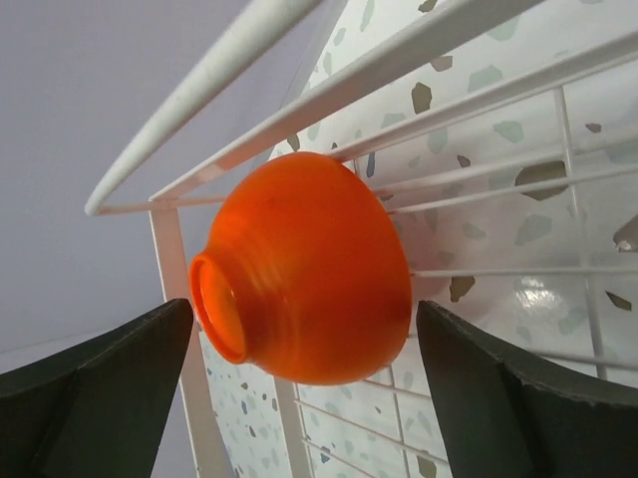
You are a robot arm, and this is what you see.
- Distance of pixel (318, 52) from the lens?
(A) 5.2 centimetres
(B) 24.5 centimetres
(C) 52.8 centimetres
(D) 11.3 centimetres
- (B) 24.5 centimetres
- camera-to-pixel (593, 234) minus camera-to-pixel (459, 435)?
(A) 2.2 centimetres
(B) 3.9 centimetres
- (B) 3.9 centimetres
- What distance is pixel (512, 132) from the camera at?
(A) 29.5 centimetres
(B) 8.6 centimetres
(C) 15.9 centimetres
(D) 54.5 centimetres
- (C) 15.9 centimetres
